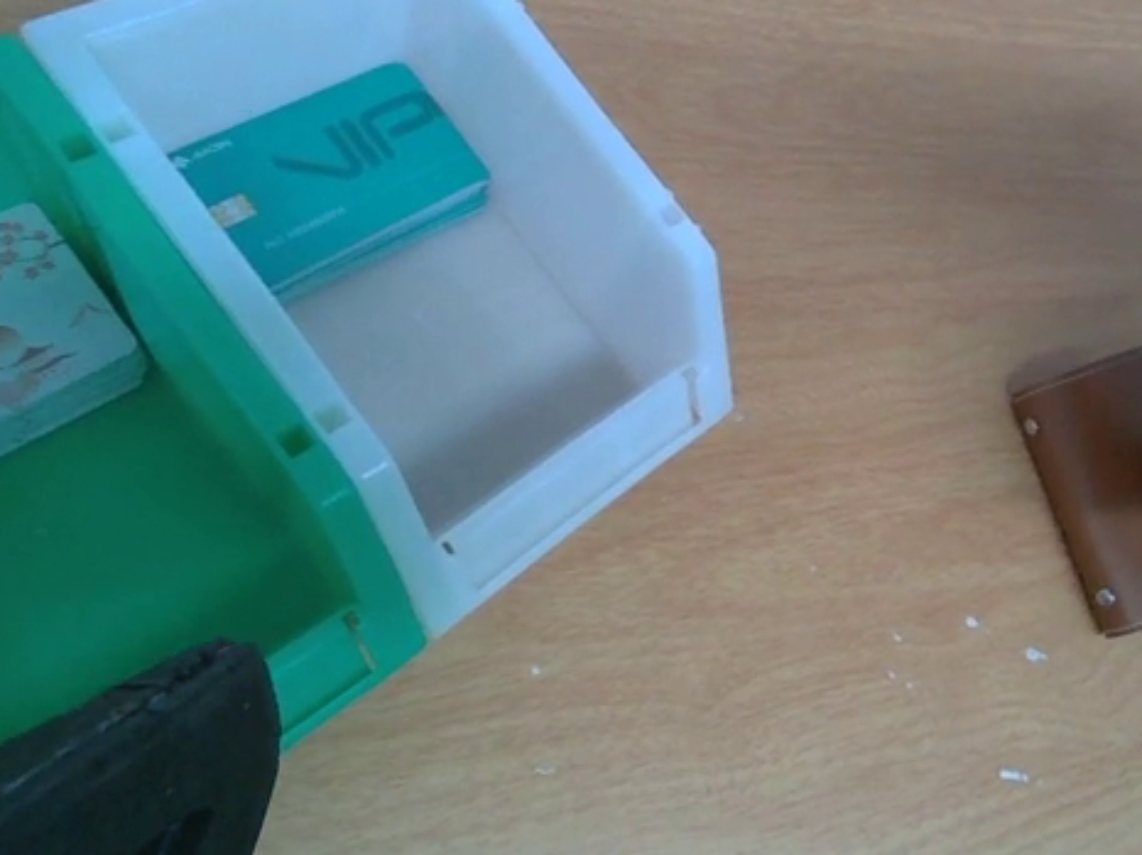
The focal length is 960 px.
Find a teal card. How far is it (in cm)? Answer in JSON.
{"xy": [322, 182], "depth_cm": 30.7}
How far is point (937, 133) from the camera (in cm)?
44.5
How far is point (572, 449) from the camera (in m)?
0.281
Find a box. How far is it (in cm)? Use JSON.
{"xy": [513, 368], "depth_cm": 33.0}
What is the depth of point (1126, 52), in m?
0.520
